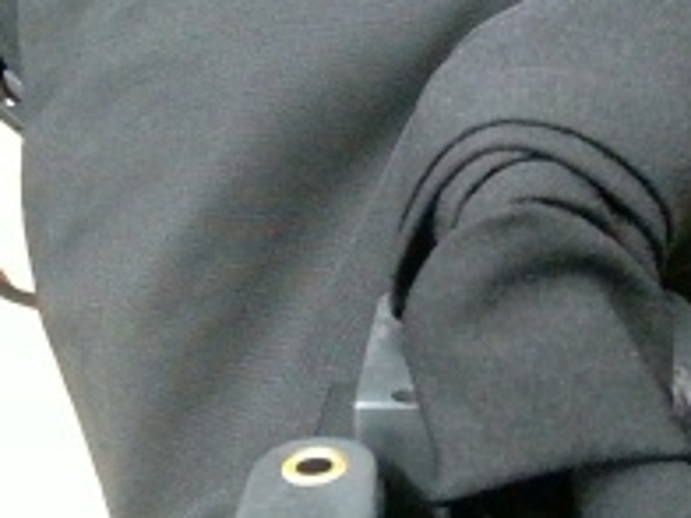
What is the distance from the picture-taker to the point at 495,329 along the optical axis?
0.243 feet

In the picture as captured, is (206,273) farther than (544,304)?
Yes

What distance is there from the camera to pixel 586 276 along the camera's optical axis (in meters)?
0.074

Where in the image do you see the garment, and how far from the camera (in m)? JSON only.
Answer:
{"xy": [248, 128], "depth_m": 0.143}

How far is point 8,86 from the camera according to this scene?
212 millimetres

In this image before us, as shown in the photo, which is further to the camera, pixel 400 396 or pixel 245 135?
pixel 245 135

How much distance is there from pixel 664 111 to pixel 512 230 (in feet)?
0.092

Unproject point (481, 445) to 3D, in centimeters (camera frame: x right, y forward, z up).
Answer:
(1.3, 7.1, -1.8)

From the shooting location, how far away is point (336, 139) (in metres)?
0.142

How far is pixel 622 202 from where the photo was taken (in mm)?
81

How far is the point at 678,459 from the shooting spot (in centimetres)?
6.6

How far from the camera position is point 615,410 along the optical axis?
6.8 centimetres

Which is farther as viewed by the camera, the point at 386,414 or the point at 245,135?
the point at 245,135

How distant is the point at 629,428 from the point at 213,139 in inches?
3.96

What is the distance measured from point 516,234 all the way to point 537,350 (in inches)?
0.46

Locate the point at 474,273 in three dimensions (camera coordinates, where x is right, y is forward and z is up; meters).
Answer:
(0.013, 0.075, -0.001)

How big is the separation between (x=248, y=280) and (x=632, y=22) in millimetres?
77

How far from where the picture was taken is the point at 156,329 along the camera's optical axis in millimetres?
137
